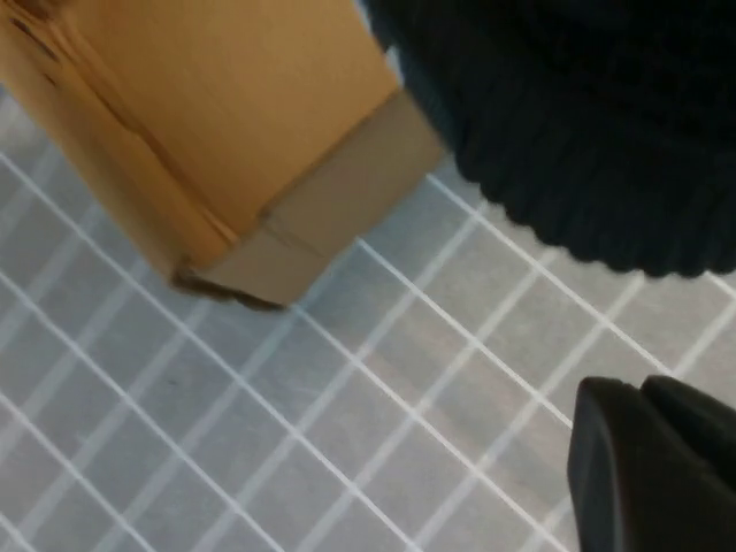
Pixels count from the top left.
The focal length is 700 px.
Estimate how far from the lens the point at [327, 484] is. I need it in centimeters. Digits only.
35.2

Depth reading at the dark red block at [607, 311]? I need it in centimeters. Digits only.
no dark red block visible

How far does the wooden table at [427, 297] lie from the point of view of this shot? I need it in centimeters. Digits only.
wooden table not visible

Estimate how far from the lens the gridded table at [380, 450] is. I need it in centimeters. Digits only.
34.9

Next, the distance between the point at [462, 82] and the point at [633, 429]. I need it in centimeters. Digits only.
7.4

